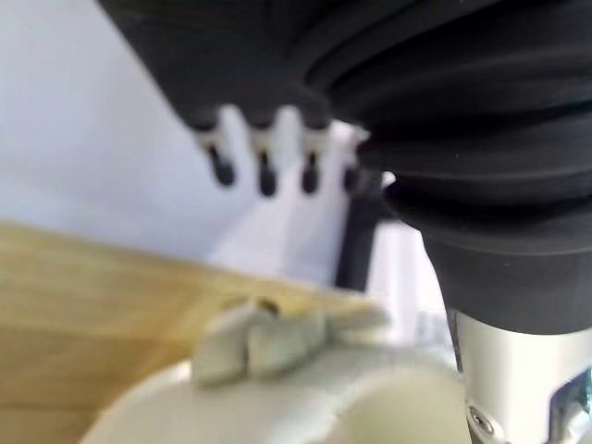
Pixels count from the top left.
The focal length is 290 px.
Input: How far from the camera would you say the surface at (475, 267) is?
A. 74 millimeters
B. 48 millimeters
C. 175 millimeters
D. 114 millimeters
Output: A. 74 millimeters
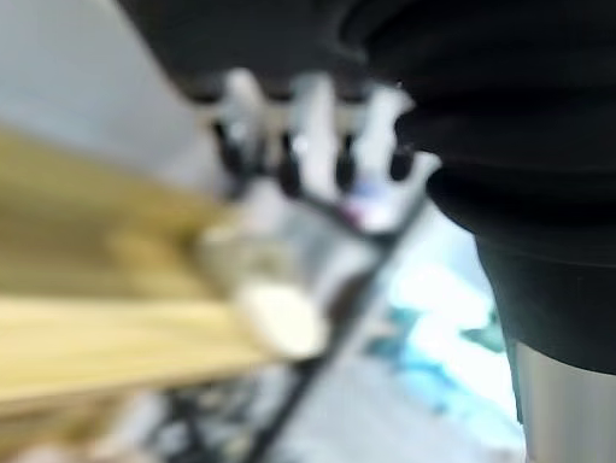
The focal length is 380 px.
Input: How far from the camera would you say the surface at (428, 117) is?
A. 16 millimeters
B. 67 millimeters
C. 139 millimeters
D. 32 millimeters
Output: B. 67 millimeters
